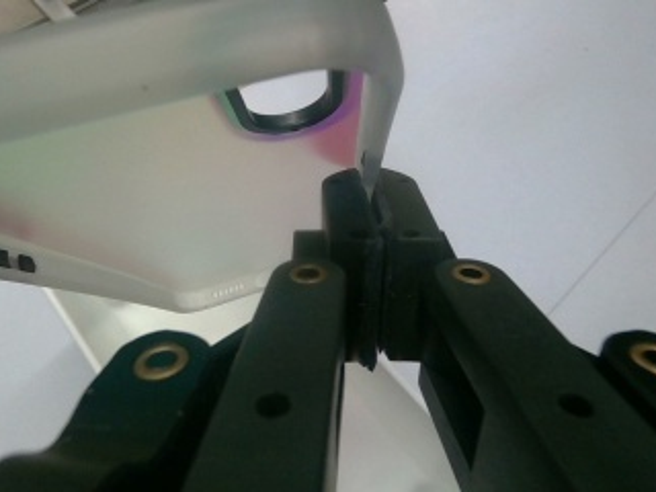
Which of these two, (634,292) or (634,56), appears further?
(634,56)

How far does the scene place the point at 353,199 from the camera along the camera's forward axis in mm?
103

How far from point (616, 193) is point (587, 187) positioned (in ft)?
0.071

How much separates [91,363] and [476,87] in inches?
14.35

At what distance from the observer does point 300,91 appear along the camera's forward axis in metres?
0.383

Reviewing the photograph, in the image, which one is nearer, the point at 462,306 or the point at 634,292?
the point at 462,306

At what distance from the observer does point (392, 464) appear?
0.247 meters

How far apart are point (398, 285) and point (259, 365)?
0.037m

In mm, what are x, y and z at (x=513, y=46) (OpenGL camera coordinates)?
(172, 185, -408)

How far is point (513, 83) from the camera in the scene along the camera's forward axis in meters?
0.386

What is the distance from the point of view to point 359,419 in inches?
10.16

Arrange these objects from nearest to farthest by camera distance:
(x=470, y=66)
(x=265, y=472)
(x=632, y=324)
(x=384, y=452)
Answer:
(x=265, y=472) < (x=384, y=452) < (x=632, y=324) < (x=470, y=66)

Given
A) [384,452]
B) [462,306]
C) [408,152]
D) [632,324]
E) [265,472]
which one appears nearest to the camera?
[265,472]

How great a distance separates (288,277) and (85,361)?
0.255 metres

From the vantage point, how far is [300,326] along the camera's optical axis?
6.8 cm

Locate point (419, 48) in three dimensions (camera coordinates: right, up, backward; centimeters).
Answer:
(8.4, 18.2, -40.8)

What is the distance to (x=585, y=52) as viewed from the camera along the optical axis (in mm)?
403

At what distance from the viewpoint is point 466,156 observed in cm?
35.0

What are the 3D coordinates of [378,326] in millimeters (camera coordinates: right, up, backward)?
(10, -17, -93)

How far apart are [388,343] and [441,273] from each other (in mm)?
20

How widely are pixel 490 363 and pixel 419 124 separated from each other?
0.331 metres

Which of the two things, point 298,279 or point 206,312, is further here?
point 206,312

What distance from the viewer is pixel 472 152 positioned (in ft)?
1.154
